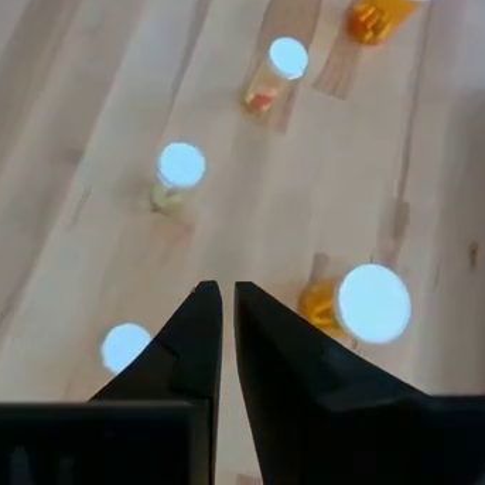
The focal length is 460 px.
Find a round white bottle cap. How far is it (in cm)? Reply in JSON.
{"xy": [181, 160], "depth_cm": 26.2}
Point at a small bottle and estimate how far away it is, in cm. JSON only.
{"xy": [282, 68], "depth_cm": 29.1}
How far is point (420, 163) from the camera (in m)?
0.366
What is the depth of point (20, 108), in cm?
31.2
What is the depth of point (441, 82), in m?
0.390
